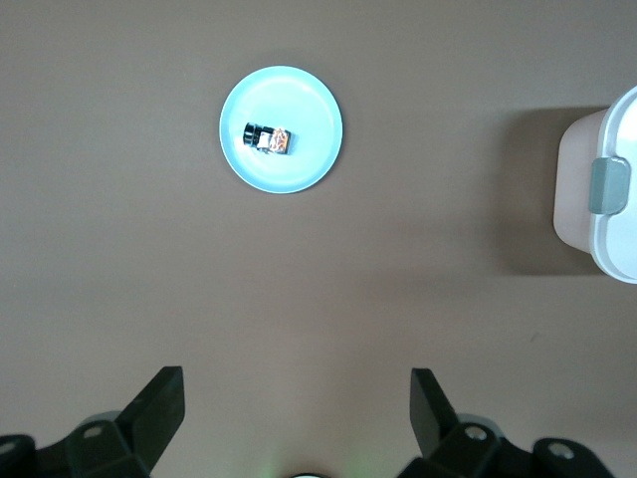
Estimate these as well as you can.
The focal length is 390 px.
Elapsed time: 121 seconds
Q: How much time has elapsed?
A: 121 seconds have elapsed.
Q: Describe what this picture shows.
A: A small item with a black end and a printed label lies on a light blue plate on a plain grayish surface, with part of a lidded container at the right and black gripper parts at the bottom.
Q: what is distance of the point @ column 267, row 137 to the camera
In cm, please.
A: It's 57.0 cm away.
Q: Determine the distance from the point @ column 267, row 137 to point column 473, row 358. In cm, please.
A: It's about 48.8 cm.
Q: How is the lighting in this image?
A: Fairly dim, with soft shadows.
Q: Estimate the distance that separates point column 60, row 114 and the light blue plate @ column 304, row 164. In cm, please.
A: Approximately 39.3 cm.
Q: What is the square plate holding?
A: The plate is round; it holds a small labeled item.
